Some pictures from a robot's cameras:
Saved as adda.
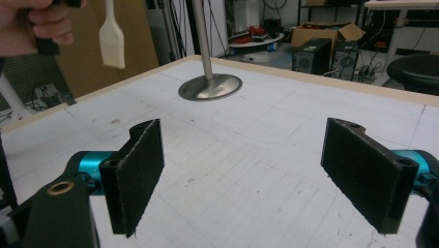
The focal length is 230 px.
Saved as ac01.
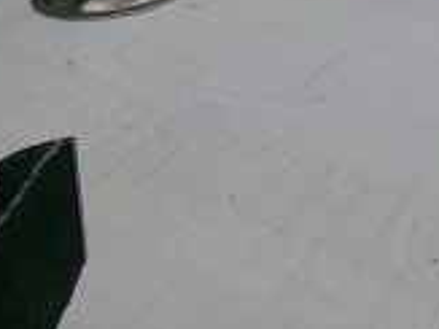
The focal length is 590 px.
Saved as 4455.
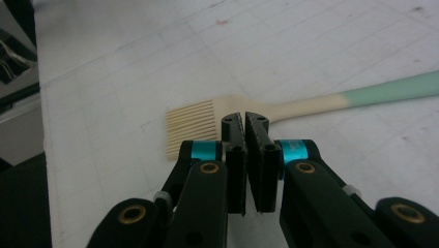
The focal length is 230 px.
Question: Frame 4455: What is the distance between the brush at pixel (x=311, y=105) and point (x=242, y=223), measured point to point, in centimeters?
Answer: Just about 7.3cm.

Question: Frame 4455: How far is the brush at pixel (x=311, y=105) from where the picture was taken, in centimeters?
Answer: It's roughly 12.6cm from the lens.

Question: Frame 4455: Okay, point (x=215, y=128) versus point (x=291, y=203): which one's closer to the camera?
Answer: Point (x=291, y=203) is closer to the camera.

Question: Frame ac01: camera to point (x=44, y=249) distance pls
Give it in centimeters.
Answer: Estimated at 8.8cm.

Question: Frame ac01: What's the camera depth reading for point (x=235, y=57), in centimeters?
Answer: Estimated at 39.4cm.

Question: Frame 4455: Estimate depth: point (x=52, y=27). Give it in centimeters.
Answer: It's 21.8cm away.

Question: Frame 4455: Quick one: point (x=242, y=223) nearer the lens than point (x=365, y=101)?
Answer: Yes

